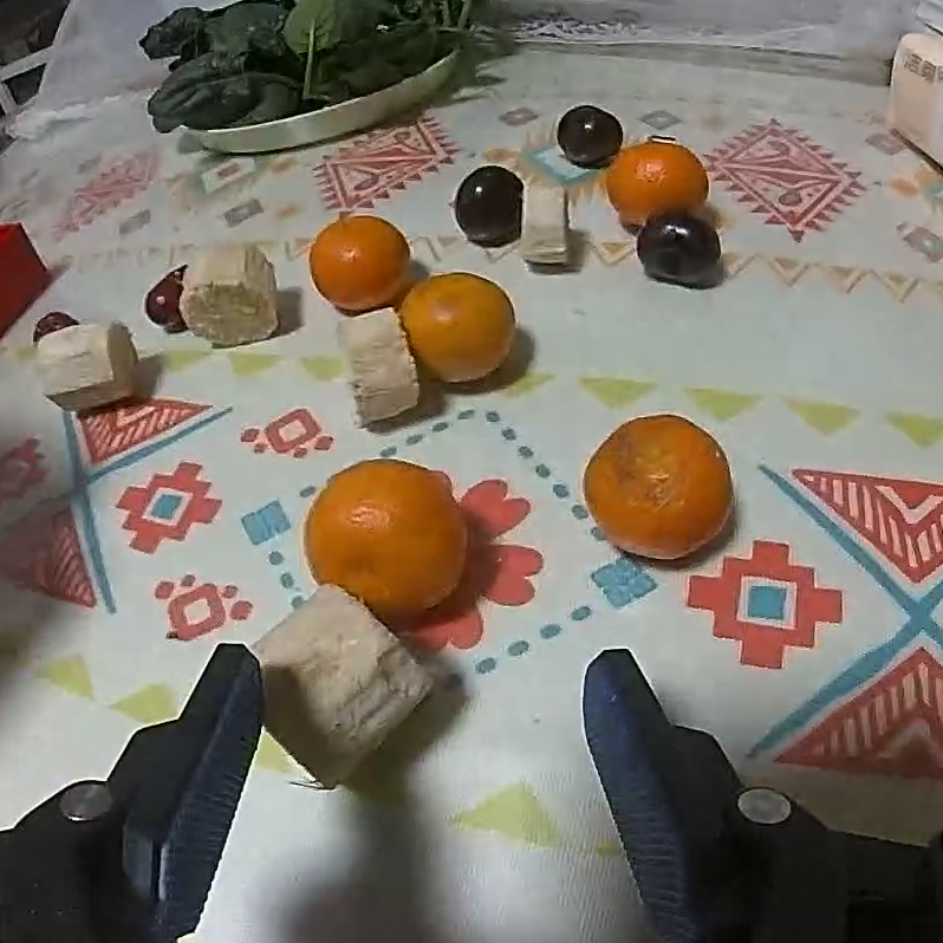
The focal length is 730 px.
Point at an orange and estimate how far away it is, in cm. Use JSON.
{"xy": [388, 539], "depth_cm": 15.1}
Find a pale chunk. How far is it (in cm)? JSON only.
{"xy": [346, 693], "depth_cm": 13.0}
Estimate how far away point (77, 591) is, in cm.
19.9
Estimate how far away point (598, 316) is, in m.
0.227
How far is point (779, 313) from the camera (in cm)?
21.2
